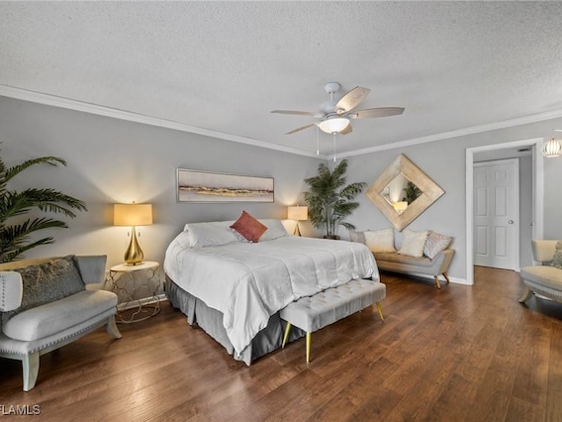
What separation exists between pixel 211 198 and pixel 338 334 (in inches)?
108

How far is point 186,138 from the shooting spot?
3.85 meters

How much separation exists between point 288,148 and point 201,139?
179cm

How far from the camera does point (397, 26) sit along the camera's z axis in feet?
5.39

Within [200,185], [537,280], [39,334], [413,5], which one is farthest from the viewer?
[200,185]

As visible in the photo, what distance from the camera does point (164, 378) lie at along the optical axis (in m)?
1.90

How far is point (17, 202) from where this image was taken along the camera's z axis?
7.96ft

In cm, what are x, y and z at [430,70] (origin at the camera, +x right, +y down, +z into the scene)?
(133, -124, 218)

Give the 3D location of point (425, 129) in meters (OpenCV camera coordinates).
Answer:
(2.30, -1.29, 3.91)

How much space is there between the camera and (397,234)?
4.77m

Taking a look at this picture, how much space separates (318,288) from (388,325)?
0.92 m

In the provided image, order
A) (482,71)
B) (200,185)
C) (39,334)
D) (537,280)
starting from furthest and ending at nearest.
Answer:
(200,185) → (537,280) → (482,71) → (39,334)

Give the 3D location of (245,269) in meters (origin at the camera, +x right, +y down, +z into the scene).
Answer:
(-0.30, 0.51, 2.17)

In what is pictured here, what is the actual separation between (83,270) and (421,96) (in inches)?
154

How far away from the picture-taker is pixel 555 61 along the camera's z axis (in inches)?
79.4

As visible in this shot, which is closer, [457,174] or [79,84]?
[79,84]

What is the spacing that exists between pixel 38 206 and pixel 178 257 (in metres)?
1.50

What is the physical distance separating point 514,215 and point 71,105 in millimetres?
7198

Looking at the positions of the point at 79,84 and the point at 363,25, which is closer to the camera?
the point at 363,25

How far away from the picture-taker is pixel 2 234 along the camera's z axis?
254cm

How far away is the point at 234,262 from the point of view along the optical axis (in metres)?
2.38

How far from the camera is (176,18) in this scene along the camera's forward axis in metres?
1.63

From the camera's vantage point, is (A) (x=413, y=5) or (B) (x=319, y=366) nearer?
(A) (x=413, y=5)
